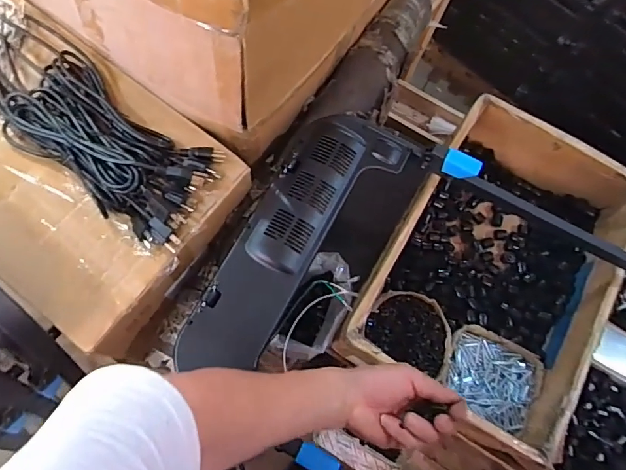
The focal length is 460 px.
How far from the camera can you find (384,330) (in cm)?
82.4

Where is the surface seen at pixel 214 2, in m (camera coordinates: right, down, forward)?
(-0.103, -0.240, 0.462)

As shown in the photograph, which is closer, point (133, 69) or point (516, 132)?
point (133, 69)

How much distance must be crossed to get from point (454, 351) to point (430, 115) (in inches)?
23.06

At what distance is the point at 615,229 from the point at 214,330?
2.614 feet

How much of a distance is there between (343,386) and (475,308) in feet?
1.466

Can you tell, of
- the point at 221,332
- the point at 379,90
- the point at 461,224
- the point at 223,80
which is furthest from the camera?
the point at 461,224

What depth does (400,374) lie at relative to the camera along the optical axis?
537mm

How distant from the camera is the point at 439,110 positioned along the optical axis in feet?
3.707

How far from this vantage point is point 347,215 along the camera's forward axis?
1.101 metres

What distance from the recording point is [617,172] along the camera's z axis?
837 mm

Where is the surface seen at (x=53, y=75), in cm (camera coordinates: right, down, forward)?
(-38.9, -23.8, 65.5)

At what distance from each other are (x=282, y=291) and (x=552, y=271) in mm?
558

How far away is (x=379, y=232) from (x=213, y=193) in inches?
19.47

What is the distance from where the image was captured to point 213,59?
543 mm

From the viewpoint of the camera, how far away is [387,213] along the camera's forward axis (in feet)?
3.368

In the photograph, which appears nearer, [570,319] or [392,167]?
[392,167]

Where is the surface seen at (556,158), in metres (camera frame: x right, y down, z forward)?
(0.477, -0.152, 0.935)

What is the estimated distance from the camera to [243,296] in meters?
0.653

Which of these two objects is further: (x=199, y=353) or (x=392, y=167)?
(x=392, y=167)

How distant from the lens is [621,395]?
2.702 ft

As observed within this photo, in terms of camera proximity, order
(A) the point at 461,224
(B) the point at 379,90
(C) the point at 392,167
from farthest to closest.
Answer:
(A) the point at 461,224, (B) the point at 379,90, (C) the point at 392,167

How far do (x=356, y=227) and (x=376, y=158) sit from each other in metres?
0.366
